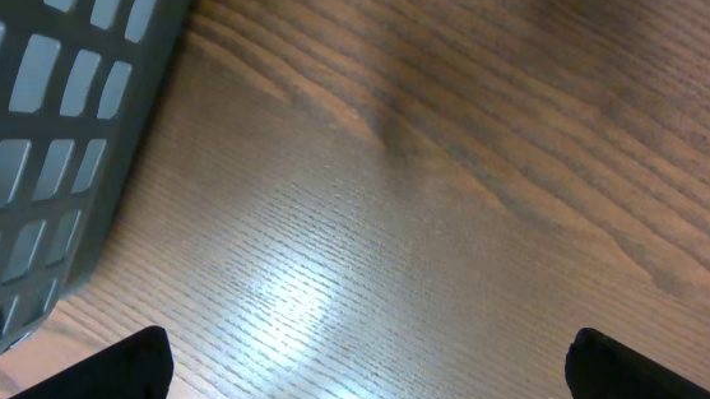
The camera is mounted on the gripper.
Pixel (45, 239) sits 18.2 cm from the camera.
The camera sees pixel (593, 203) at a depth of 21.7 cm.
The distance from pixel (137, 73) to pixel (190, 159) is 5.6 cm.
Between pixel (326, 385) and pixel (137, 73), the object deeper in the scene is pixel (326, 385).
